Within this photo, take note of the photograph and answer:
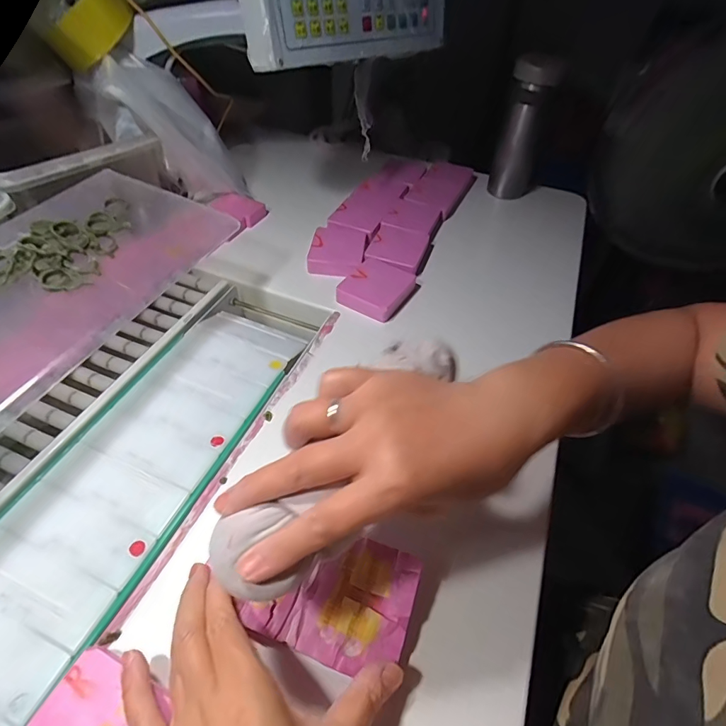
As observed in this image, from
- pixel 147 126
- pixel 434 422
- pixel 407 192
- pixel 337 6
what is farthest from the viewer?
pixel 407 192

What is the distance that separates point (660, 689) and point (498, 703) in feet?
0.377

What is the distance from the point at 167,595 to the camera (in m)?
0.292

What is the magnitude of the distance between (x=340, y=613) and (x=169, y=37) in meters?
0.628

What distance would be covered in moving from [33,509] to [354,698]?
267 mm

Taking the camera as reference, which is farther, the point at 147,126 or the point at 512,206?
the point at 512,206

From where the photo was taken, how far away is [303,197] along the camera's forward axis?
2.378 ft

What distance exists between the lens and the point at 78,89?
52.3cm

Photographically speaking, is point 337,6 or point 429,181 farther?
point 429,181

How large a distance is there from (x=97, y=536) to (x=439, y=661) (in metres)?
0.253

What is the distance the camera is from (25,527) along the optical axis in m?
0.307

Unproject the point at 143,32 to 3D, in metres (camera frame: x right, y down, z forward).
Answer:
(-0.257, -0.388, 0.495)

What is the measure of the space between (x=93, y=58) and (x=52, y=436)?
419 millimetres

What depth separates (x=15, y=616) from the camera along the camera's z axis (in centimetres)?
27.1

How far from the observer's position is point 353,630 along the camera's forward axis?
0.877ft

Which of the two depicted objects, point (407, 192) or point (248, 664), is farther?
point (407, 192)

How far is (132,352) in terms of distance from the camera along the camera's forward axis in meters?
0.434

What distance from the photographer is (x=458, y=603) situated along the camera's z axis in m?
0.297

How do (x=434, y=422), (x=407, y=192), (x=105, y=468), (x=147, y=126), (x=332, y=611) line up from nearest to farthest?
1. (x=434, y=422)
2. (x=332, y=611)
3. (x=105, y=468)
4. (x=147, y=126)
5. (x=407, y=192)

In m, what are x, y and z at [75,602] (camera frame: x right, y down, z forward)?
(-0.189, 0.157, 0.277)

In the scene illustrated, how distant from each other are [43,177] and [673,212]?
1068 millimetres

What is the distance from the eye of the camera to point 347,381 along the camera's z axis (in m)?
0.226

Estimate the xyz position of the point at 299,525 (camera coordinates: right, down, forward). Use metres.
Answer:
(-0.030, 0.076, 0.199)
